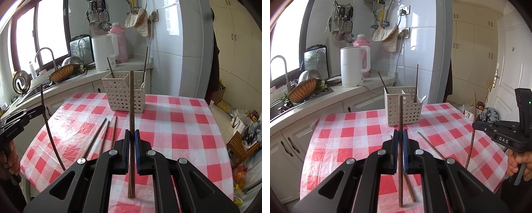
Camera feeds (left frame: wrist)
(1) Tell me the distance from the camera to the white perforated basket at pixel (121, 96).
Solution: 37.4 centimeters
(2) Camera distance of the red-and-white checked cloth at pixel (180, 124)?
Solution: 33.2 centimeters
(3) I want to know how far the spot at (127, 178) is from the camera.
Solution: 20.8 centimeters
(4) What distance separates the spot at (156, 167) from the camera?
Solution: 6.2 centimeters
(5) the depth at the spot at (148, 165)?
Solution: 7.0 centimeters
